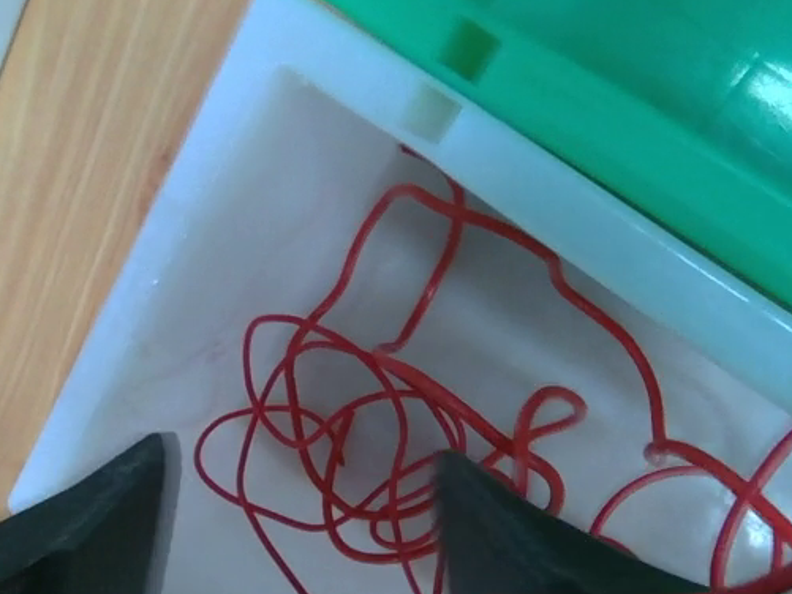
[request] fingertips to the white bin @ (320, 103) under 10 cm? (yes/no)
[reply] Yes.
